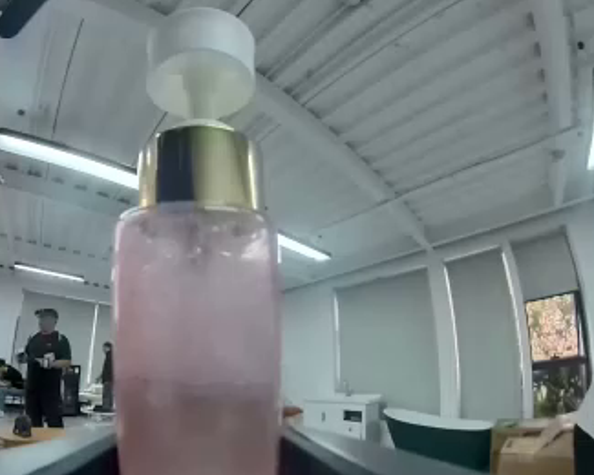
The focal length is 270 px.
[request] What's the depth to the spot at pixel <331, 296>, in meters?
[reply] About 4.656 meters.
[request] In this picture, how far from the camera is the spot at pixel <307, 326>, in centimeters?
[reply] About 471.4 centimeters.
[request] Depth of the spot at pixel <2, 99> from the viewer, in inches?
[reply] About 46.4 inches.
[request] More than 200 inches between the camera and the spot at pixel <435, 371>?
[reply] No.
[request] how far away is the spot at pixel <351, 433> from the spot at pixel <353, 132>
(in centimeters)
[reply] About 340.3 centimeters.
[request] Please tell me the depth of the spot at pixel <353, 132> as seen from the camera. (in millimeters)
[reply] About 2207 millimeters.
